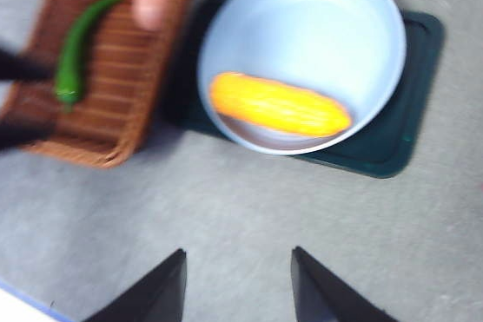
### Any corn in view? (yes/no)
Yes

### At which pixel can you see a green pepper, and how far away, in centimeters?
(x=76, y=50), 47.0 cm

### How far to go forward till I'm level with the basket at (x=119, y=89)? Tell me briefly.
36.3 cm.

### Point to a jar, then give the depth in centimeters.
I can't see the jar here.

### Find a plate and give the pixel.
(x=318, y=3)

